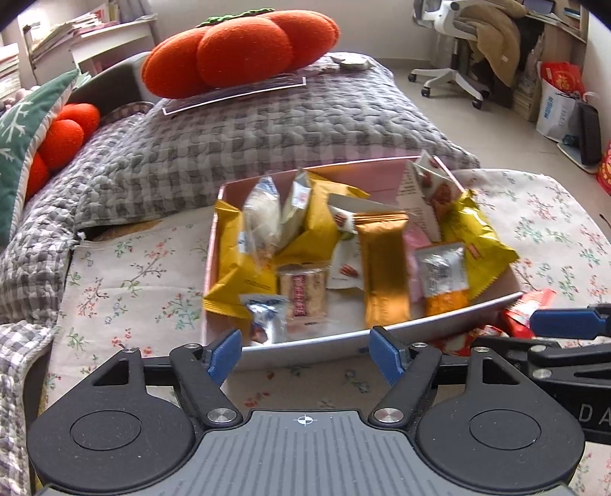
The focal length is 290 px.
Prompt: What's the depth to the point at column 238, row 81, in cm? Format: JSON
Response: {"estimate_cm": 36.1}

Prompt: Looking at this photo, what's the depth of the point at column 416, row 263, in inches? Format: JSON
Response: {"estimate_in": 9.0}

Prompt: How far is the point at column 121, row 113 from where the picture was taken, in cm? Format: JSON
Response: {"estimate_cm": 54.7}

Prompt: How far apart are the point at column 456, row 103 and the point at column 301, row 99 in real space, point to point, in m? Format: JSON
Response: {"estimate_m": 1.498}

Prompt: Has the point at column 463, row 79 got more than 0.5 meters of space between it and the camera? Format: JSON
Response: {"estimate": true}

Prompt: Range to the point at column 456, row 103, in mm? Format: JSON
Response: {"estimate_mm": 1329}

